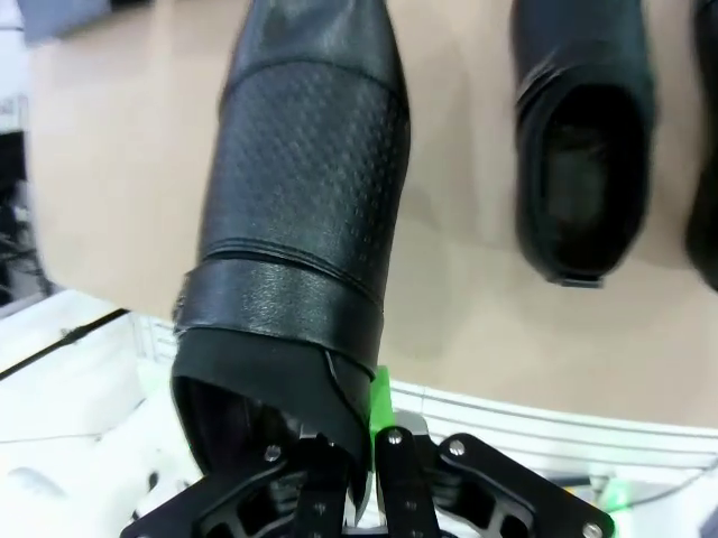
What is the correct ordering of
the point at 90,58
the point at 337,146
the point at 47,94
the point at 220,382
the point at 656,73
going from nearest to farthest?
1. the point at 220,382
2. the point at 337,146
3. the point at 656,73
4. the point at 90,58
5. the point at 47,94

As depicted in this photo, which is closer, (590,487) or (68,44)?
(68,44)

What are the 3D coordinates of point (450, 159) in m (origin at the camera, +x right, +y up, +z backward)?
(0.067, 0.086, -0.284)

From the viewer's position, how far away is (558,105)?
0.578 feet

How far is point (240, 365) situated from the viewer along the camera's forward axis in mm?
99

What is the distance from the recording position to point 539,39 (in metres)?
0.187

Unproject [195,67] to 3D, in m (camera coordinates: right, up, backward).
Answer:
(-0.153, 0.197, -0.326)

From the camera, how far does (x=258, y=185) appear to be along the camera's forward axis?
11.5cm

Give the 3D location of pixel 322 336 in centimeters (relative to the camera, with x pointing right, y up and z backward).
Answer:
(-0.9, -1.5, -10.5)

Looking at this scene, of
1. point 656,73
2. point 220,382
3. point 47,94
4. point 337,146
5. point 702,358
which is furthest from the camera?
point 47,94

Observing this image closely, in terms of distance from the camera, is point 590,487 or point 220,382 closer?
point 220,382

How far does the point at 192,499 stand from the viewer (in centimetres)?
7.7

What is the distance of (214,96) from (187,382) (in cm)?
30.0

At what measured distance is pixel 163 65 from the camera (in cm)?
33.6

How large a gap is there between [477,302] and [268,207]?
0.769ft

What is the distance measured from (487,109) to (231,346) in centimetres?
24.7

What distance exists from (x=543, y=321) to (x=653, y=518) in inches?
16.49

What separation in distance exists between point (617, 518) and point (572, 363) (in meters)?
0.375

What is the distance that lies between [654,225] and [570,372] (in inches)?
5.40

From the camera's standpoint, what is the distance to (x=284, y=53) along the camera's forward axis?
123 mm

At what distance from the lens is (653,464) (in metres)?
0.423

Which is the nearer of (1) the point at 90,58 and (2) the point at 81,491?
(1) the point at 90,58

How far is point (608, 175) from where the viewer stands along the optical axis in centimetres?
19.0
